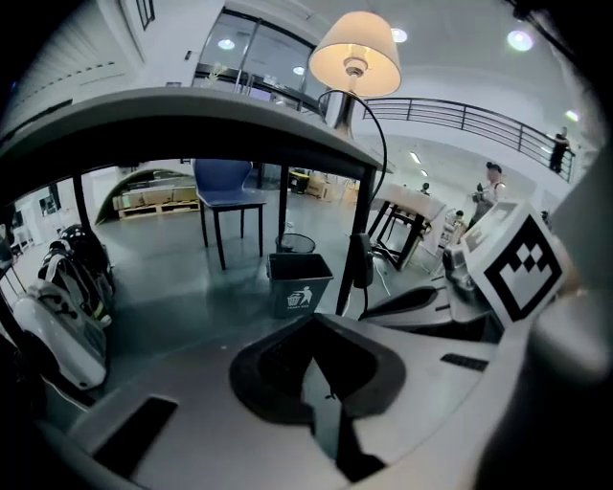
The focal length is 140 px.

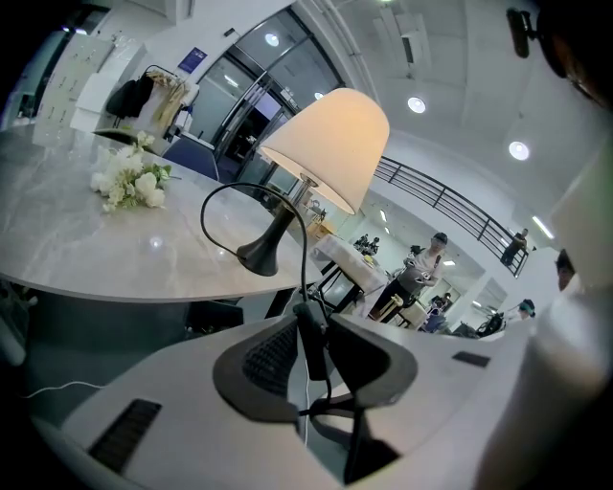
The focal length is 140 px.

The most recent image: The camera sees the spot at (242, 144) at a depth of 2.68 metres.
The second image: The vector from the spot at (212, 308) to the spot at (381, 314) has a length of 1.43 metres.
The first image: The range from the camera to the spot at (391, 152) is 4.40 metres.
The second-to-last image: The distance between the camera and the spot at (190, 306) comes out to 0.57 metres.
